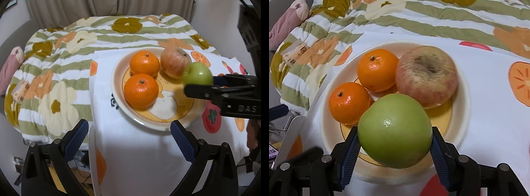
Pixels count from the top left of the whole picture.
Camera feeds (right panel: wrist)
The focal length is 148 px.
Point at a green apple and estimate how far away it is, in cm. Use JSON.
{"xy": [394, 131], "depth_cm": 9.0}
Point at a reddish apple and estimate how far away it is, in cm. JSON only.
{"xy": [426, 74], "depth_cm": 13.9}
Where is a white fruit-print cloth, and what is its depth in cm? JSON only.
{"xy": [500, 120], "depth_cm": 15.2}
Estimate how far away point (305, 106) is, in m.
0.623
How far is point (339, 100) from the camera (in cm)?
17.5
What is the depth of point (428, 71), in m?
0.141
